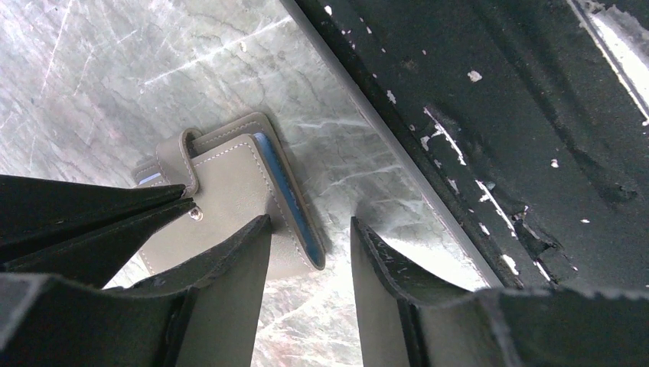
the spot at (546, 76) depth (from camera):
11 cm
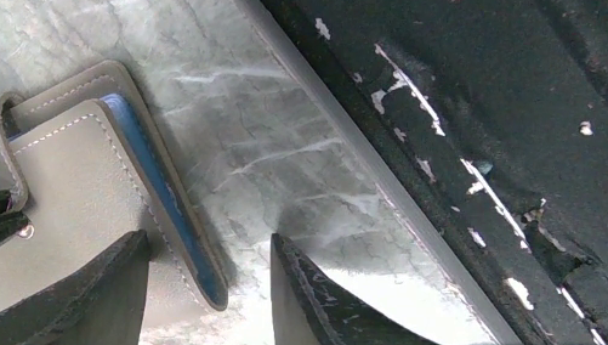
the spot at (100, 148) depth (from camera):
14 cm
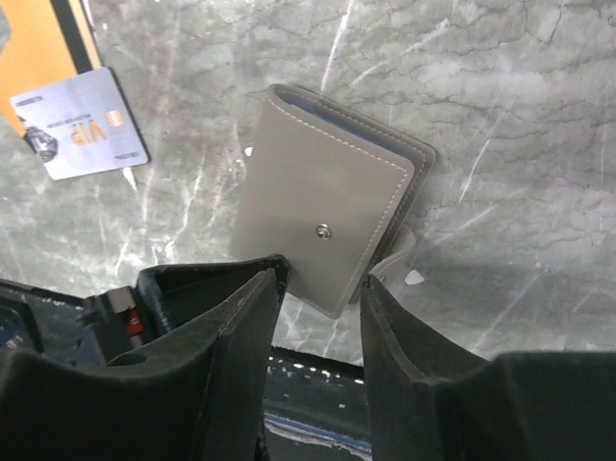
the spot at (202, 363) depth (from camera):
7 cm
